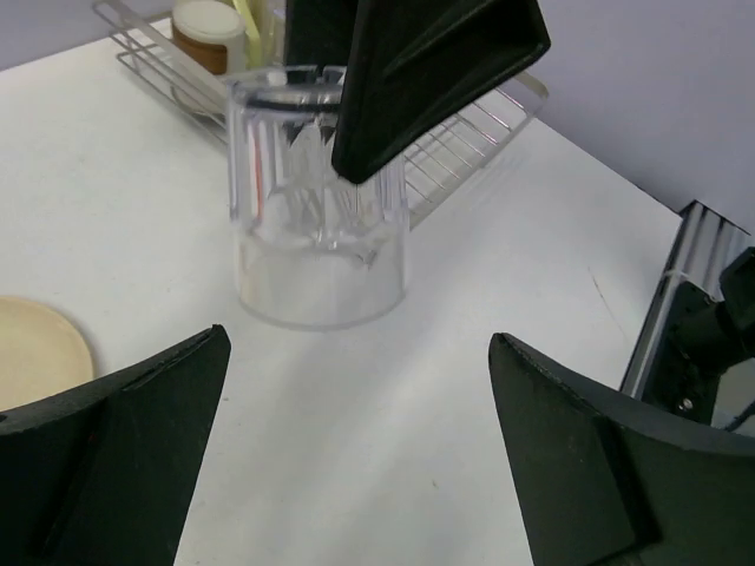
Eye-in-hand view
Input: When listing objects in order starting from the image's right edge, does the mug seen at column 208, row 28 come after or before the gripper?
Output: after
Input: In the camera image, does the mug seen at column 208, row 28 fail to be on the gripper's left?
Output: no
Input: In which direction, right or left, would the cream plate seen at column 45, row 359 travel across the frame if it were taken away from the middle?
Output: left
